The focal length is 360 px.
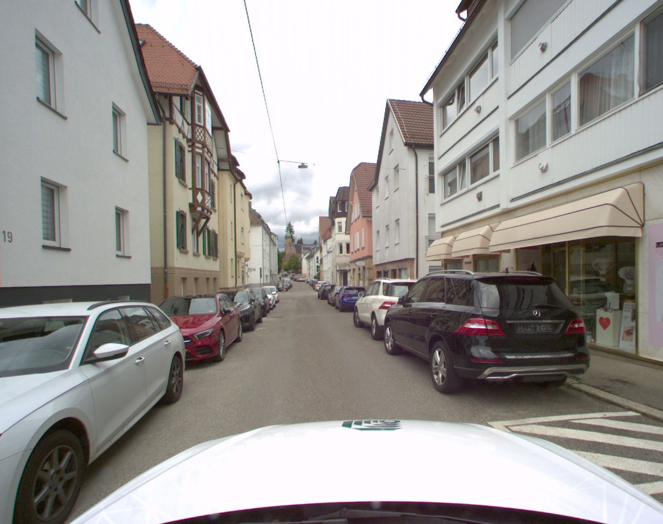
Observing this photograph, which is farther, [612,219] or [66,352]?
[612,219]

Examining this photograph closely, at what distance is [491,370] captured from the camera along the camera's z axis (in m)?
4.06

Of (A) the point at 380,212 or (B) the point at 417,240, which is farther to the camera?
(A) the point at 380,212

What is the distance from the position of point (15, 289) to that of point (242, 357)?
14.1ft

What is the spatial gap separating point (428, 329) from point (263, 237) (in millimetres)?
53409

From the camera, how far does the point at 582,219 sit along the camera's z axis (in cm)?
611

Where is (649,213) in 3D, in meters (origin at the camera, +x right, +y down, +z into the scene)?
(5.42, -0.81, 5.60)

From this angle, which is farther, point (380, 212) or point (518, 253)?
point (380, 212)

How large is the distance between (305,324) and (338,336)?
369 centimetres

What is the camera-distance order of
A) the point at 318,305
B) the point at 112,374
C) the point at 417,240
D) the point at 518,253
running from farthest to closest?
1. the point at 318,305
2. the point at 417,240
3. the point at 518,253
4. the point at 112,374

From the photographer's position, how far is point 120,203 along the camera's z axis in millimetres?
11608

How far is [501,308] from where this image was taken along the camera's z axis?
4.14 m

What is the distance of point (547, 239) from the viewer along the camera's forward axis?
6972mm

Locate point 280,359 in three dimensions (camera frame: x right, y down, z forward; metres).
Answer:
(-1.04, 2.03, 7.55)

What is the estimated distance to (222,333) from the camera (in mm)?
8042

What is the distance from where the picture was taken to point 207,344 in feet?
23.1

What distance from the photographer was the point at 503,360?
417 cm

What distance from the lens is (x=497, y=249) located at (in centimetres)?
890

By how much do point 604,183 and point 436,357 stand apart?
4958 millimetres

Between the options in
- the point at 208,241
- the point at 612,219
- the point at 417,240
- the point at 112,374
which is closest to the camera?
the point at 112,374

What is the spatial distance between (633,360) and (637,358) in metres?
0.08

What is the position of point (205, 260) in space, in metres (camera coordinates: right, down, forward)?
(-7.29, -0.01, 22.06)

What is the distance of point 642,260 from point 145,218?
14152mm
